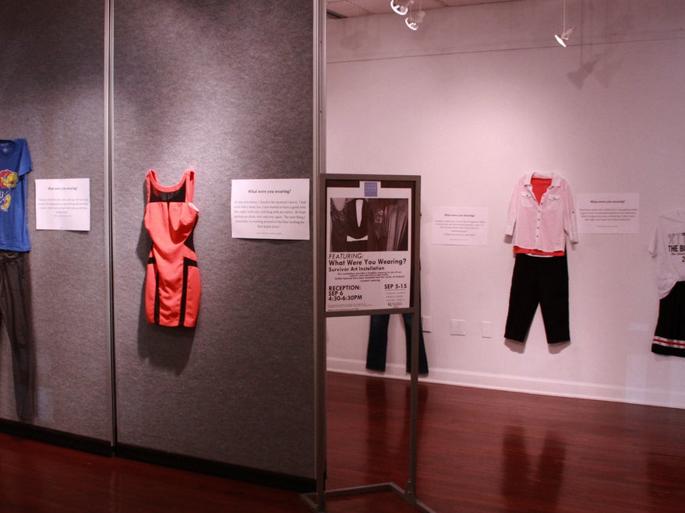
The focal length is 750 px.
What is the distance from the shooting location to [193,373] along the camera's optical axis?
392 cm

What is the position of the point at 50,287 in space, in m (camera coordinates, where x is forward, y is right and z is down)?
(4.38, -1.73, 0.18)

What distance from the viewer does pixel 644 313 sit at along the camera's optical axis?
17.9 ft

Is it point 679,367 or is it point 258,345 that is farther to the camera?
point 679,367

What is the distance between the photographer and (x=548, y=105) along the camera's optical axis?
561cm

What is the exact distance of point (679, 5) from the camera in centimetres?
525

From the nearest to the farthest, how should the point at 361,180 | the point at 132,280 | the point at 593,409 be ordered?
the point at 361,180, the point at 132,280, the point at 593,409

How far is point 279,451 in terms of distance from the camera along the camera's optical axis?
374cm

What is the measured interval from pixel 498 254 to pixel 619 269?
34.2 inches

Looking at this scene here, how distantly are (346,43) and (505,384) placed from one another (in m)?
3.04

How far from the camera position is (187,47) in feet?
12.6

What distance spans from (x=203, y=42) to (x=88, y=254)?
138 centimetres

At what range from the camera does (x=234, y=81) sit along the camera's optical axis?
373 centimetres

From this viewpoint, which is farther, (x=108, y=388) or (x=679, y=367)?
(x=679, y=367)

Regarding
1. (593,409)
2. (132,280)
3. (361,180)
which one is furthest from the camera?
(593,409)

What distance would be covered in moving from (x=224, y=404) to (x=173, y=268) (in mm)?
750

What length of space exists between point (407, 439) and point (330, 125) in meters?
2.93

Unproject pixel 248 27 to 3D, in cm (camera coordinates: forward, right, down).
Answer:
(368, -47, -114)

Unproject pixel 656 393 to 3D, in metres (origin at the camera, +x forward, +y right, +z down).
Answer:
(5.42, 2.21, 0.96)

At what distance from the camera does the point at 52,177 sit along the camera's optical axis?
4318mm

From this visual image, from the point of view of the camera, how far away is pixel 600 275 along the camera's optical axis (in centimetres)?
554

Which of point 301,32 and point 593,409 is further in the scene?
point 593,409

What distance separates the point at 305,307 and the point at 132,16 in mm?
1857
